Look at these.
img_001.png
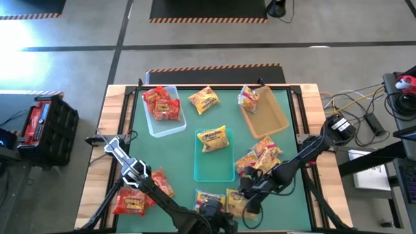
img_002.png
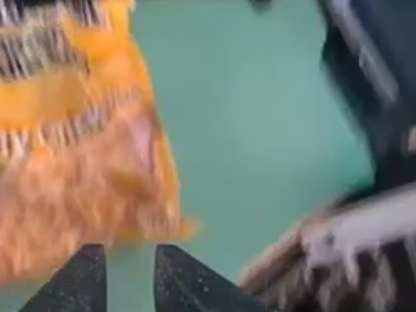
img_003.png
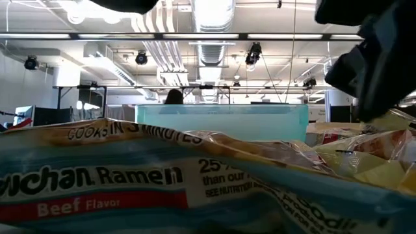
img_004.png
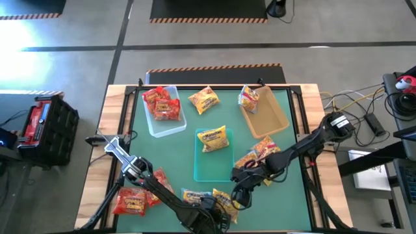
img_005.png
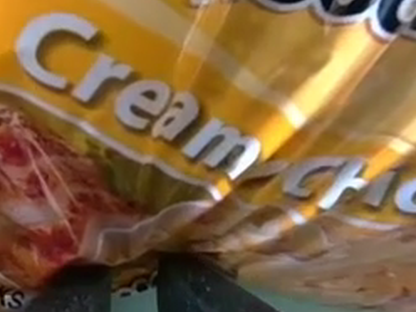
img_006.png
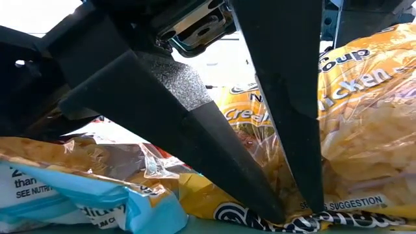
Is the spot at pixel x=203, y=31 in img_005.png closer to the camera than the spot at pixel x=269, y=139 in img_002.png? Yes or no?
Yes

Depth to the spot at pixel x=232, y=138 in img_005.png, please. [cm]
Approx. 8.3 cm

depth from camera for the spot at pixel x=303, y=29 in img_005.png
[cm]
Approx. 7.6 cm

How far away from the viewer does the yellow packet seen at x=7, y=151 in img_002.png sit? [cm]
Approx. 17.0 cm

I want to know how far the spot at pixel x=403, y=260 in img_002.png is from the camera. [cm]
Approx. 49.0 cm

